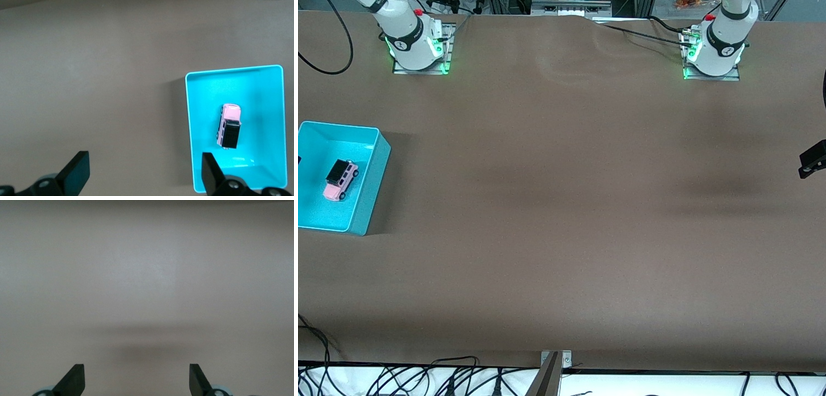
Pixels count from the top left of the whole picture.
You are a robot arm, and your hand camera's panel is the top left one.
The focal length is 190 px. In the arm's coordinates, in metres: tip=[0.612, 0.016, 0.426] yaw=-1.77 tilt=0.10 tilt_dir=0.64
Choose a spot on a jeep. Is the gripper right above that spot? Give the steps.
Jeep: at (229, 126)
Where the gripper would land: (165, 98)
Gap right in the image ≈ 0.180 m
Gap up in the image ≈ -0.075 m
Image right, in the arm's axes = (cos(yaw), sin(yaw)) = (cos(-1.77), sin(-1.77)) = (-0.198, -0.980)
Image up, in the arm's axes = (-sin(yaw), cos(yaw)) = (0.980, -0.198)
Move = gap right × image right + gap up × image up = 0.180 × (-0.198, -0.980) + (-0.075) × (0.980, -0.198) = (-0.109, -0.162) m
New position = tip + move = (0.612, 0.016) + (-0.109, -0.162) = (0.503, -0.146) m
Distance to move = √((-0.109)² + (-0.162)²) = 0.195 m
Lined up (within 0.02 m)? 0.195 ≥ 0.02, so no
